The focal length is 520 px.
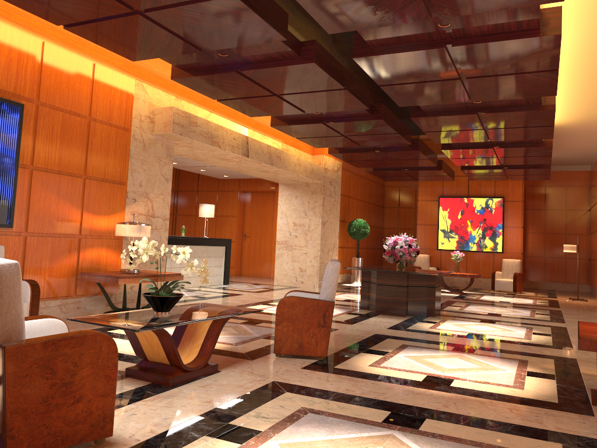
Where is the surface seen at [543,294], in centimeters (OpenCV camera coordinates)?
(701, 262, 1481)

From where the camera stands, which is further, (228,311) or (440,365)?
(440,365)

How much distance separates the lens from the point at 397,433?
313 cm

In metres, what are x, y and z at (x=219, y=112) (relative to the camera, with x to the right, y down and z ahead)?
(-1.50, -1.73, 9.84)

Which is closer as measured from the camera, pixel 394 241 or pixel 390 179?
pixel 394 241

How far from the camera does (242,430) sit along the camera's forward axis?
3.05 meters

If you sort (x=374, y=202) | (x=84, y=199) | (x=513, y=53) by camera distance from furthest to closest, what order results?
(x=374, y=202) > (x=84, y=199) > (x=513, y=53)

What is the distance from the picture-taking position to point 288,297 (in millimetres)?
5030

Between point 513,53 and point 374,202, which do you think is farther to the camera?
point 374,202

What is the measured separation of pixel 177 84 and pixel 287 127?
85.2 inches

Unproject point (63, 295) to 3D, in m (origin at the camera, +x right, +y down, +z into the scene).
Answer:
(-3.02, 1.19, 6.66)

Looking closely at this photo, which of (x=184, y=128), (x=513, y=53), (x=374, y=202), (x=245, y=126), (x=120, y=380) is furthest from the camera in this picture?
(x=374, y=202)

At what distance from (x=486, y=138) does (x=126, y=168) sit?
6.54 meters

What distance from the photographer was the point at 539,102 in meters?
7.70

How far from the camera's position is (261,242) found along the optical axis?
52.9 feet

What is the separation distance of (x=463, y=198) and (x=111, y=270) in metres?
12.2

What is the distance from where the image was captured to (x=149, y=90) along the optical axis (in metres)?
8.12

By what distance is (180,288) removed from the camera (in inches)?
450

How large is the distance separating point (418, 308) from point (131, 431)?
255 inches

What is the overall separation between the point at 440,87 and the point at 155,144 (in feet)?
14.6

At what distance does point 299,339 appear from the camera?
196 inches

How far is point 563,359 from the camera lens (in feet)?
18.5

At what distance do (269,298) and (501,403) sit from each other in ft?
21.9
